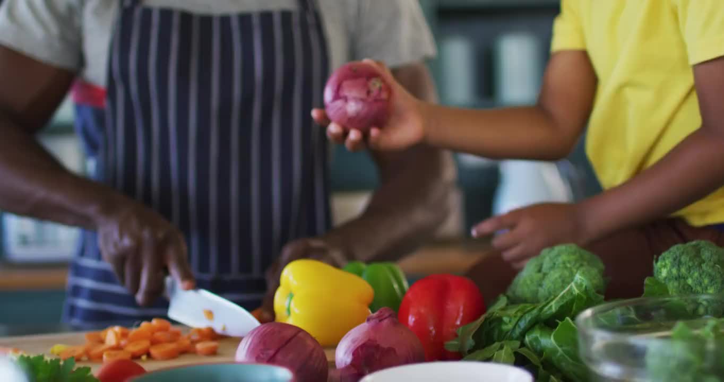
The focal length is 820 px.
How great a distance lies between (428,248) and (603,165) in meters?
1.66

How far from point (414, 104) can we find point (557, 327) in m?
0.45

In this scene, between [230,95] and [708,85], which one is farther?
[230,95]

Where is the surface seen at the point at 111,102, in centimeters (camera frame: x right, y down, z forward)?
(-44, -16, 143)

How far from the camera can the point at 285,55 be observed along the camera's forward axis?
4.73ft

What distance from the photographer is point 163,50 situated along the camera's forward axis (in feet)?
4.62

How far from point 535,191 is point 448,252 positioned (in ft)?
1.42

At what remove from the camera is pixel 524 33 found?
315 cm

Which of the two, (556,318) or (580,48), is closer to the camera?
(556,318)

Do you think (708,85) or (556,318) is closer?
(556,318)

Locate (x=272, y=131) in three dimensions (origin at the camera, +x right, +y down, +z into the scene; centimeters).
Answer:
(-16, -11, 146)

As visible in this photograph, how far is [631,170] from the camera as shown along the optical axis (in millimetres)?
1003

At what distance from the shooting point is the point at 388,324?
69 centimetres

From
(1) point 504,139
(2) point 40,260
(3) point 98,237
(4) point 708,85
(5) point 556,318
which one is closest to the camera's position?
(5) point 556,318

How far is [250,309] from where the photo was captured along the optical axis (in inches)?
55.1

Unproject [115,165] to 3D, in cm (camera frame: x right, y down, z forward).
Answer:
(-44, -5, 146)

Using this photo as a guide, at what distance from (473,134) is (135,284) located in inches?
21.1

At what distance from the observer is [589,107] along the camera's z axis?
109 centimetres

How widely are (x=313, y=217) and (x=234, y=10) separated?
40 centimetres

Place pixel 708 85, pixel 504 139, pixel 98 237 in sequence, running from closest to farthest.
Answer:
pixel 708 85 → pixel 504 139 → pixel 98 237

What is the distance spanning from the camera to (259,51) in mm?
1432

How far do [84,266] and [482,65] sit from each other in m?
1.99

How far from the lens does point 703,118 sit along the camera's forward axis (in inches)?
34.7
